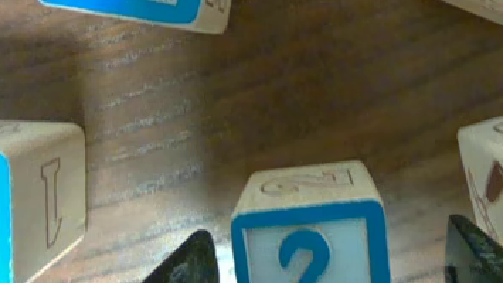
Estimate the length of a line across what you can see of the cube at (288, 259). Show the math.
Physical span ≈ 2.9 cm
Edge pixels: (236, 265), (387, 249)
Apparent span = sqrt((387 - 236)^2 + (265 - 249)^2) = 152 px
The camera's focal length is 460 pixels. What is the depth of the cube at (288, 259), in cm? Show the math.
Depth = focal length * physical span / apparent span = 460 * 2.9 / 152 = 8.8 cm
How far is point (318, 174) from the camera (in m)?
0.11
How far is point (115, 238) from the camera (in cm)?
11.8
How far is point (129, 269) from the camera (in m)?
0.12
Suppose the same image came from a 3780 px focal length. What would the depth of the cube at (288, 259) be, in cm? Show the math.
Depth = focal length * physical span / apparent span = 3780 * 2.9 / 152 = 72.1 cm
